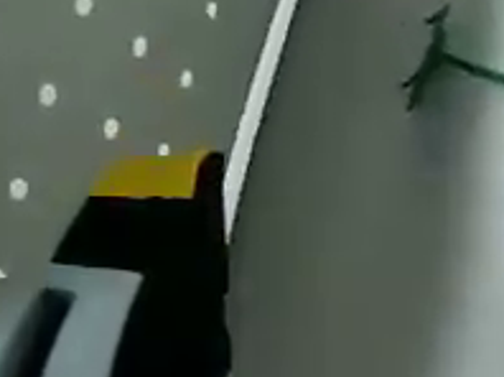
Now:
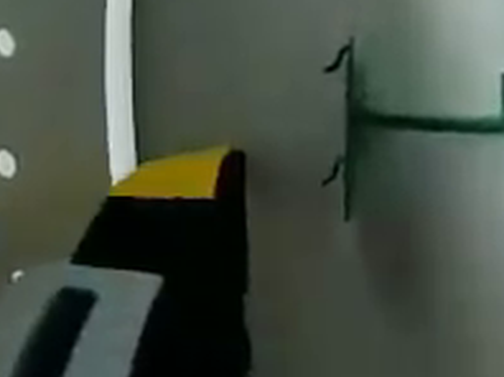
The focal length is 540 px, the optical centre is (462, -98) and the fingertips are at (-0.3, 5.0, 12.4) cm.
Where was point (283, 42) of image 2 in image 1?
out of view
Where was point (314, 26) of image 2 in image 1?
out of view
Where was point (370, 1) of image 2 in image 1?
out of view
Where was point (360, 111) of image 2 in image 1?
[438, 50]
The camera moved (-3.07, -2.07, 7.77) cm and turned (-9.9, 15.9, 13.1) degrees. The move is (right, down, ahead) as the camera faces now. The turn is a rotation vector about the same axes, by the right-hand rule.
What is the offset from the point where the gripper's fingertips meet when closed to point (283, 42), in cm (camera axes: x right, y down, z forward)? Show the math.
Same point in image 1: out of view, so can't triangulate
Depth by eye ≈ 13.2 cm
Right of the camera ≈ -4.7 cm
Down from the camera ≈ 3.6 cm
Offset = (right, down, depth) - fingertips = (-4.7, 3.6, 13.2) - (-0.3, 5.0, 12.4) = (-4.4, -1.4, 0.8) cm
Between the fingers? maybe
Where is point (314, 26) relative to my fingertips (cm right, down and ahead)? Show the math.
Same point in image 1: out of view, so can't triangulate
Depth by eye ≈ 13.4 cm
Right of the camera ≈ -3.9 cm
Down from the camera ≈ 3.2 cm
Offset = (right, down, depth) - fingertips = (-3.9, 3.2, 13.4) - (-0.3, 5.0, 12.4) = (-3.6, -1.8, 1.0) cm
Between the fingers? no
